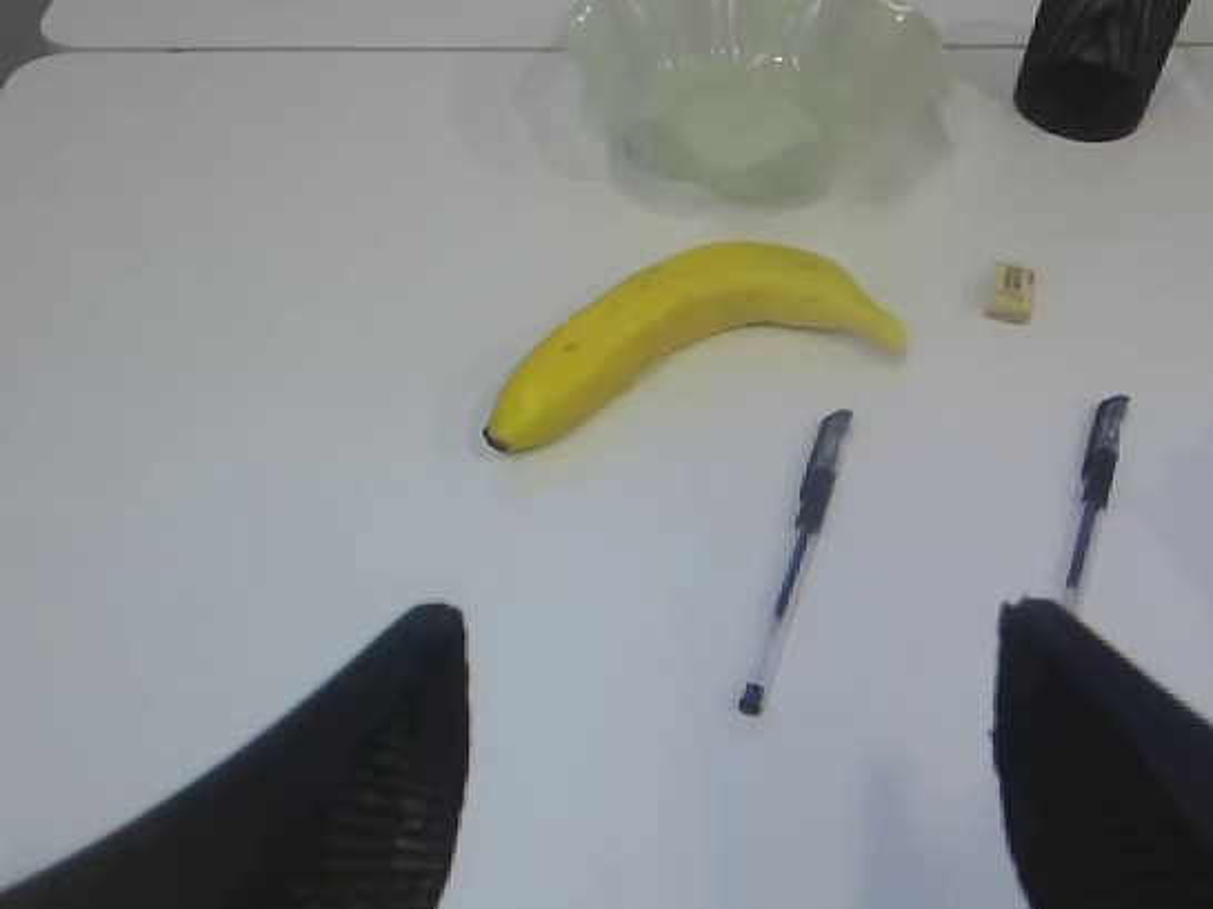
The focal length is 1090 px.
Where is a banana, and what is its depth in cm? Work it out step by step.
Position in the image: (703, 292)
Edges: (514, 373), (856, 284)
Apparent span = √((856 − 514)² + (373 − 284)²) = 353 px
Real span ≈ 16.8 cm
Distance from the camera = focal length × real span ÷ apparent span = 1090 × 16.8 ÷ 353 = 51.9 cm
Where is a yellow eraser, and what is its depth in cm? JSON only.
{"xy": [1014, 283], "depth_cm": 55.3}
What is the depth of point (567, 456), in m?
0.471
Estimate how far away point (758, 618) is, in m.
0.423
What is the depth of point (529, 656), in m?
0.407
